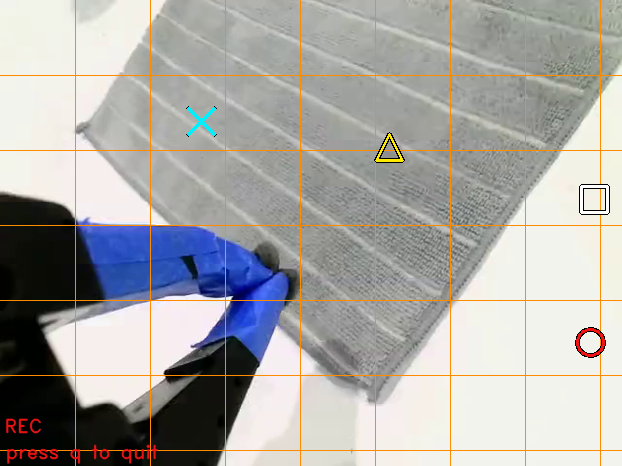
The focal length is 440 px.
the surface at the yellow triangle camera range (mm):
214
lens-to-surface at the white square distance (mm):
170
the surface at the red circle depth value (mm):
159
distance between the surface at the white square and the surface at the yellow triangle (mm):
89
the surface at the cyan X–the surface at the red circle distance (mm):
235
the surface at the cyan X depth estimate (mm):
278
